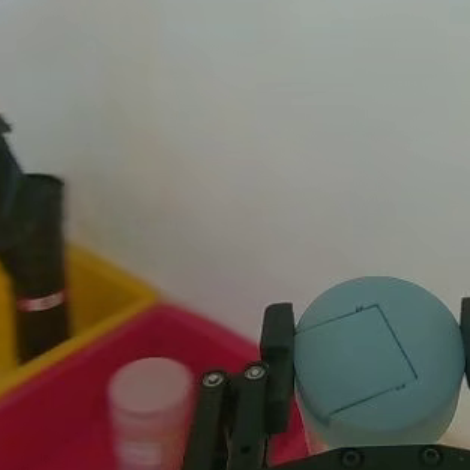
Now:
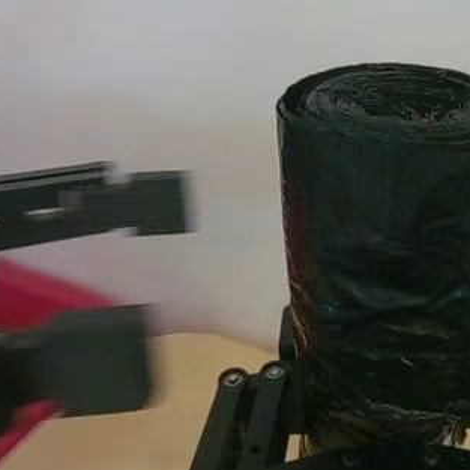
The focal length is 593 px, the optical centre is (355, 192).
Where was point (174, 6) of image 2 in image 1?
[448, 142]
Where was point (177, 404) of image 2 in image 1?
out of view
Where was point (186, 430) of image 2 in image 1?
out of view
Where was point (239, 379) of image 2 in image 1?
on the gripper
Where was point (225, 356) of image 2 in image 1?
hidden
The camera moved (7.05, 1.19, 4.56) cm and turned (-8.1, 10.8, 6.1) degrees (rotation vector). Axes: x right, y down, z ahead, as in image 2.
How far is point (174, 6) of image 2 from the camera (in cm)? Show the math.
Match in image 1: (448, 142)
Lens distortion: small
With the camera's turn undone = (448, 142) rotated by (8.1, -10.8, -6.1) degrees = (326, 53)
Shift in x = 326 − 174 = 152 px
Pixels from centre = 326 − 355 = -29 px
Depth = (focal length × move right − pixels from centre × move ahead) / shift = (593 × 7.05 − (-29) × 4.56) / 152 = (4180.65 − (-132.24)) / 152 = 4312.89 / 152 = 28.4 cm
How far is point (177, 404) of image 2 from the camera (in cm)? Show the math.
Match in image 1: out of view, so can't triangulate
Depth by eye ≈ 37.6 cm
